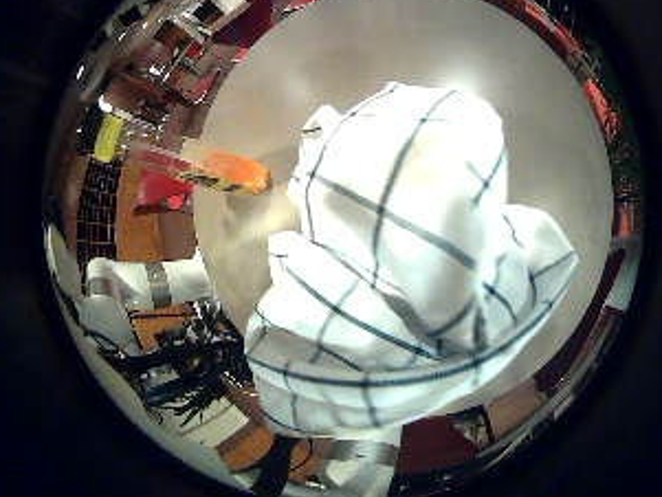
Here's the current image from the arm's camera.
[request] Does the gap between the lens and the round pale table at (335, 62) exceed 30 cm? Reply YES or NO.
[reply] NO
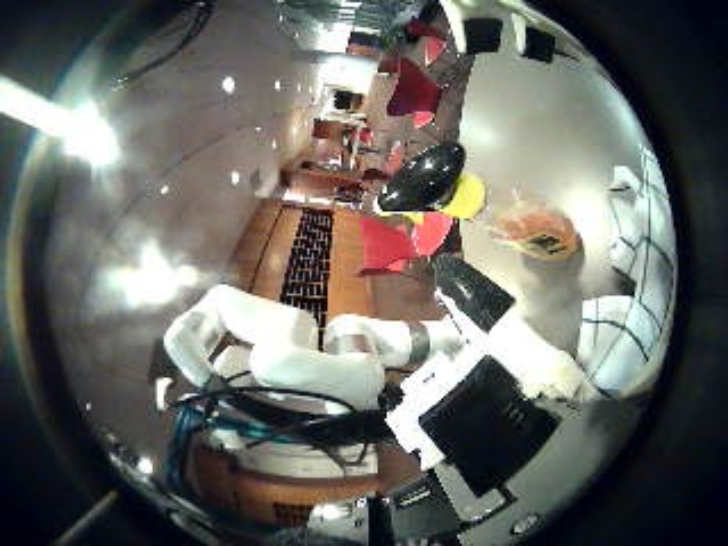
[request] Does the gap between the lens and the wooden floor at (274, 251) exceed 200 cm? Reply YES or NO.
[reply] YES
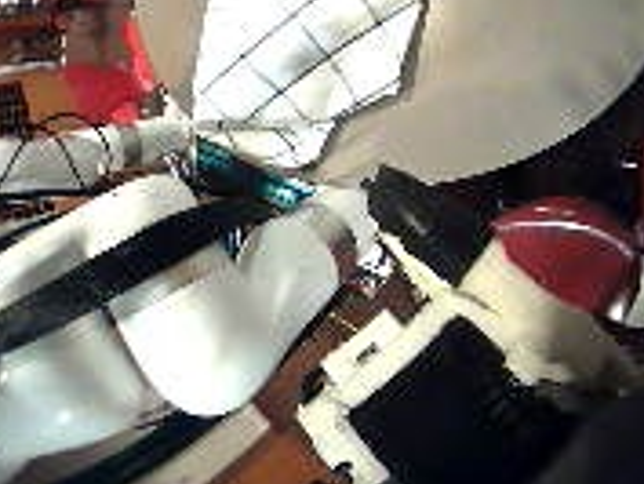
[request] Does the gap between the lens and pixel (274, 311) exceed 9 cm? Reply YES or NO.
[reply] YES
